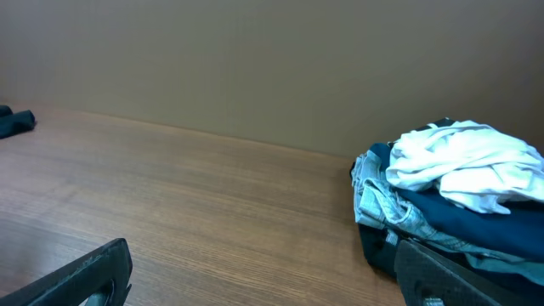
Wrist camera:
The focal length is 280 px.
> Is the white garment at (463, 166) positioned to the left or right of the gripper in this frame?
right
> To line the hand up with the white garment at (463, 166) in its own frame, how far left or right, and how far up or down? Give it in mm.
right by 240 mm, then down by 86 mm
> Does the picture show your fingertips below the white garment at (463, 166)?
yes
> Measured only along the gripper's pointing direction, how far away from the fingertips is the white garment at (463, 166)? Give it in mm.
around 232 mm
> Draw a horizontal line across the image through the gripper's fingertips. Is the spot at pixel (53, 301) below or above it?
below
